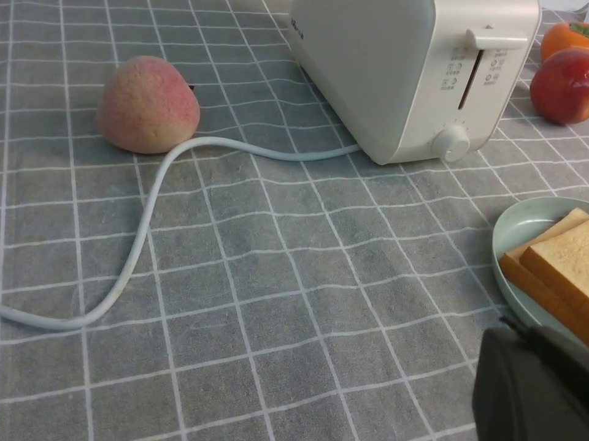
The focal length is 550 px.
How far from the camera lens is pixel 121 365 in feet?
1.089

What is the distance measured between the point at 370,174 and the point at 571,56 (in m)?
0.278

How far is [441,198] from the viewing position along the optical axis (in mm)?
497

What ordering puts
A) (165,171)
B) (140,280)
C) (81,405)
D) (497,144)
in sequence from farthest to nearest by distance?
(497,144), (165,171), (140,280), (81,405)

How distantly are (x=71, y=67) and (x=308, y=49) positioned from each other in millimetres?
225

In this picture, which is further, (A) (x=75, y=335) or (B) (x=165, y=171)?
(B) (x=165, y=171)

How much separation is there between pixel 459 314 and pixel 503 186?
6.83 inches

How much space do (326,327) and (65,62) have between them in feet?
1.184

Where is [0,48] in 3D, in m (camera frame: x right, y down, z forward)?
(-0.275, -0.161, 0.527)

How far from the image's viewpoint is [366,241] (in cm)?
44.6

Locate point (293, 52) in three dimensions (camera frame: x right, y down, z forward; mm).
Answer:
(-1, -172, 568)

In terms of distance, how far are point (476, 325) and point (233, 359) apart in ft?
0.591

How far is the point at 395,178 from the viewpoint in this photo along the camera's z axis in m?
0.501

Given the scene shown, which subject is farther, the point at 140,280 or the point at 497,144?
the point at 497,144

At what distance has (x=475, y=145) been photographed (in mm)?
521

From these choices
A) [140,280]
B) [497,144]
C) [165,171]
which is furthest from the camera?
[497,144]

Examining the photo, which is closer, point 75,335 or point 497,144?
point 75,335

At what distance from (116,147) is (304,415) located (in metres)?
0.267

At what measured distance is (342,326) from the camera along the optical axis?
0.391 meters

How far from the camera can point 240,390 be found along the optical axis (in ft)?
1.112

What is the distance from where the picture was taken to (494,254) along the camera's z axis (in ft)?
1.408

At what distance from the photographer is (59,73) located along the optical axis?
52.1 cm

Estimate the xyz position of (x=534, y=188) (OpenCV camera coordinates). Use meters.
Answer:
(0.230, -0.030, 0.532)
